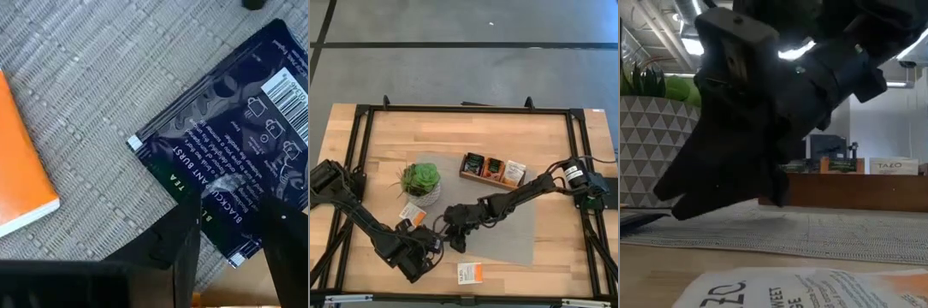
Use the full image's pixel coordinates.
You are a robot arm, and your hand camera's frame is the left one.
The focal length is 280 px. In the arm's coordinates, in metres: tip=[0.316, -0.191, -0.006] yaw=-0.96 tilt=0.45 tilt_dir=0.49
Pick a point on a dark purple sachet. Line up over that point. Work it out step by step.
Dark purple sachet: at (257, 175)
Spot straight below the gripper: (221, 204)
Gap right in the image ~ 0.011 m
Gap up in the image ~ 0.012 m
Image right, in the arm's axes = (cos(yaw), sin(yaw)) = (cos(-0.96), sin(-0.96)) = (0.574, -0.819)
Image up, in the arm's axes = (-sin(yaw), cos(yaw)) = (0.819, 0.574)
Move = gap right * image right + gap up * image up = 0.011 * (0.574, -0.819) + 0.012 * (0.819, 0.574) = (0.016, -0.002) m
Goal = tip + move = (0.316, -0.191) + (0.016, -0.002) = (0.332, -0.193) m
Distance to move = sqrt(0.016**2 + (-0.002)**2) = 0.016 m
Already lined up (within 0.02 m)? 0.016 < 0.02, so yes
